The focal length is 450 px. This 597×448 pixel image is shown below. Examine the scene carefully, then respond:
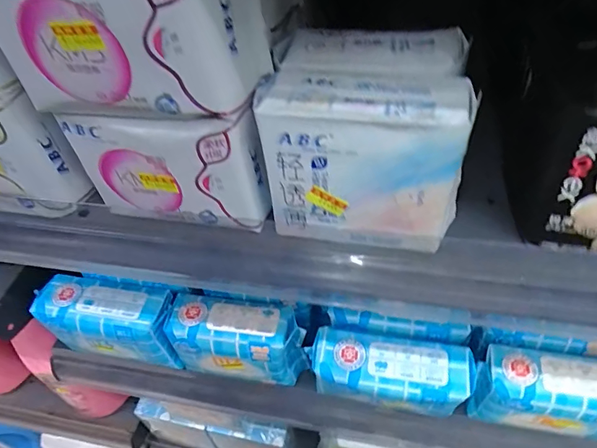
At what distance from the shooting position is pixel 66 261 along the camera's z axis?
0.308 metres

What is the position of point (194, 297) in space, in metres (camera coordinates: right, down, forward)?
(-0.098, 0.070, 0.421)

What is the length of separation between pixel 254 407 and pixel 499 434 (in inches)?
9.19

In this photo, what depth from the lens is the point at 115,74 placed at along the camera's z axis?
197mm

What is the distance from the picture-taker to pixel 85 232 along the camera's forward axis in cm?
29.5

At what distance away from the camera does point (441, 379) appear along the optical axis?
1.153 feet

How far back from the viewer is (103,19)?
17.7 cm

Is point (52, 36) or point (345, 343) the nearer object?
point (52, 36)

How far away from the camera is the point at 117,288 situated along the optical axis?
1.429 ft

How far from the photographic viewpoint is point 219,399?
0.462 m

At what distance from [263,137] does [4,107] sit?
141 mm

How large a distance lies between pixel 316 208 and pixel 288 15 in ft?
0.424

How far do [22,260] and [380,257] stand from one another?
0.249 m

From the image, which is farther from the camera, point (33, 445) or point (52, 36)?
point (33, 445)

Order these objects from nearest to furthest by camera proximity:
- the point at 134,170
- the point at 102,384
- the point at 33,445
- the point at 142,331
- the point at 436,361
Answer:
the point at 134,170 < the point at 436,361 < the point at 142,331 < the point at 102,384 < the point at 33,445

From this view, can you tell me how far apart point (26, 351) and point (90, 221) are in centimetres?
43.3

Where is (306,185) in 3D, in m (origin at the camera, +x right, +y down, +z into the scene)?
(0.004, -0.020, 0.232)

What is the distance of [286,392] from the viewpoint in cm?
44.0

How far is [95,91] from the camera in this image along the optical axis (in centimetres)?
20.7

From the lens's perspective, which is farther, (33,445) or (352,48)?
(33,445)

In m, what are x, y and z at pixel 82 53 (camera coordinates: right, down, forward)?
(-0.093, -0.073, 0.192)

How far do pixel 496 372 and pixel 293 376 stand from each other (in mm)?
186

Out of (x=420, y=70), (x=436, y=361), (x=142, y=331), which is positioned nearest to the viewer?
(x=420, y=70)
